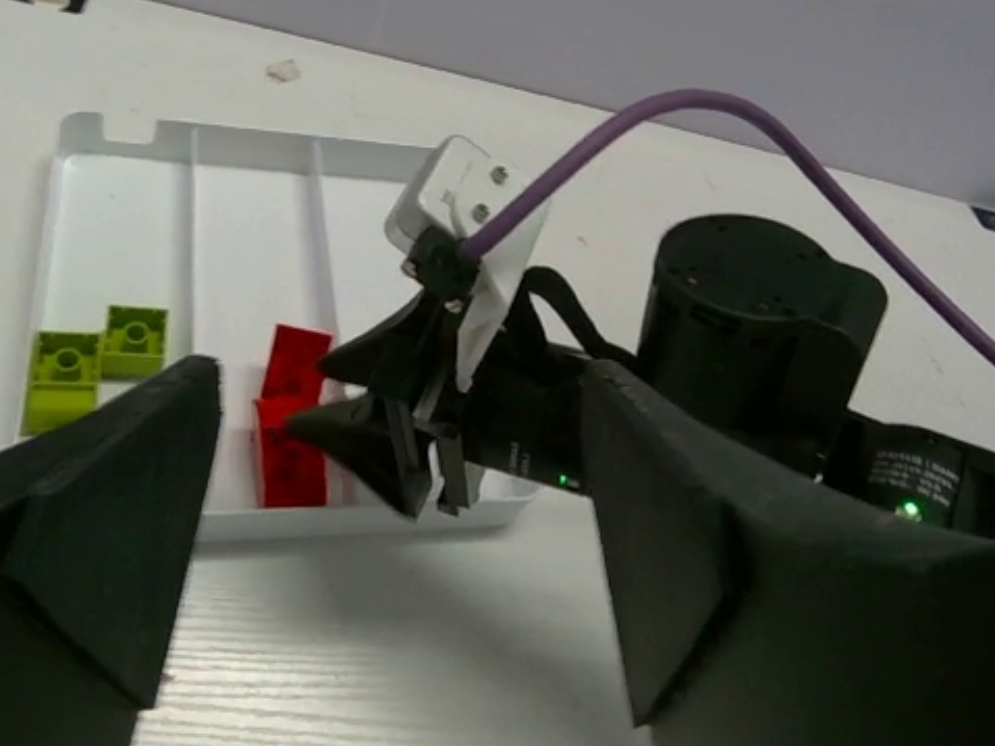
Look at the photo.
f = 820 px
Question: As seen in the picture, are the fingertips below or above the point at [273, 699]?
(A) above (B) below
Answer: A

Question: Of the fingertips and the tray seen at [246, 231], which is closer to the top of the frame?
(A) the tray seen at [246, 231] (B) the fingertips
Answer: A

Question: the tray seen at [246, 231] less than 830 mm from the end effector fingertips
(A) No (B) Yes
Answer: B

